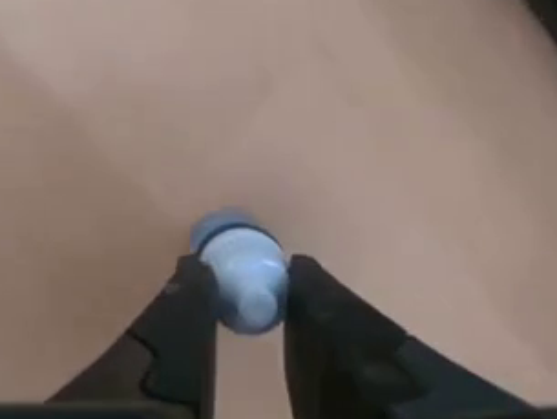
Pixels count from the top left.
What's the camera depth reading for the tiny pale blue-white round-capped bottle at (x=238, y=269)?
10.2 cm
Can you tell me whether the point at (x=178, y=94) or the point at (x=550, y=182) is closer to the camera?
The point at (x=178, y=94)
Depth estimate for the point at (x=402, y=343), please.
7.6 cm
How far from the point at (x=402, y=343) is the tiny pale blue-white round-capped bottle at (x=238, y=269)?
3.5 cm
